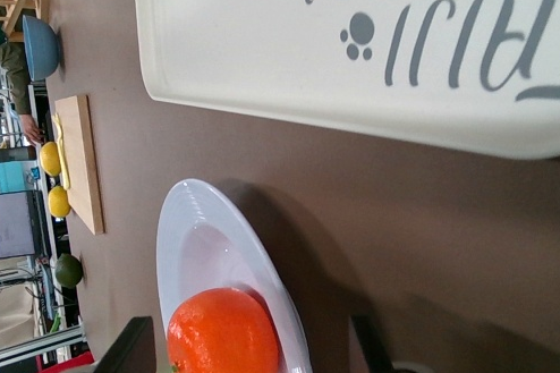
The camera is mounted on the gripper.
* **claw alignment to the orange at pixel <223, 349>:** Left: 1 in, down: 2 in.
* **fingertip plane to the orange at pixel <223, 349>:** 3 in.
